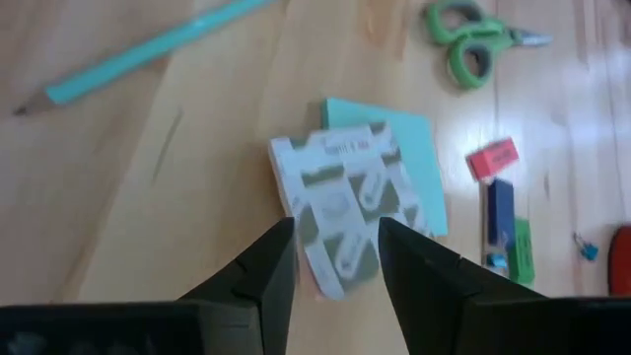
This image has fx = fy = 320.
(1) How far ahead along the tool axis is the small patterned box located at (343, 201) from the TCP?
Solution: Roughly 4.6 cm ahead of the tips.
